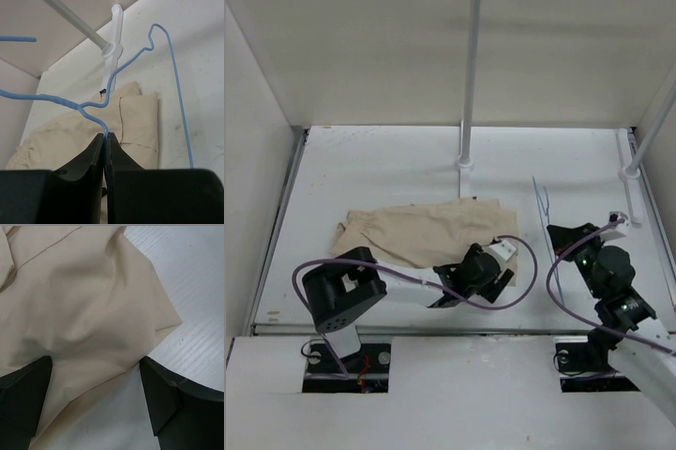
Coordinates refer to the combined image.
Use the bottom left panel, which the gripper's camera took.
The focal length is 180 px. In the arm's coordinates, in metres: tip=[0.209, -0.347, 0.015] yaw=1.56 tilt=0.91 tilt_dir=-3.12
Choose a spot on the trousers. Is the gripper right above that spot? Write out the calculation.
Trousers: at (85, 310)
Going straight down, the gripper lands at: (98, 360)
Gap right in the picture ≈ -0.007 m
Gap up in the picture ≈ 0.038 m
Picture right, in the arm's axes = (cos(yaw), sin(yaw)) = (cos(1.56), sin(1.56)) = (0.011, 1.000)
Picture up, in the arm's axes = (-sin(yaw), cos(yaw)) = (-1.000, 0.011)
Move = gap right · picture right + gap up · picture up = -0.007 · (0.011, 1.000) + 0.038 · (-1.000, 0.011) = (-0.038, -0.007) m
Goal = tip + move = (0.209, -0.347) + (-0.038, -0.007) = (0.171, -0.354) m
Distance to move = √((-0.038)² + (-0.007)²) = 0.039 m
Lined up (within 0.02 m)? 0.039 ≥ 0.02, so no
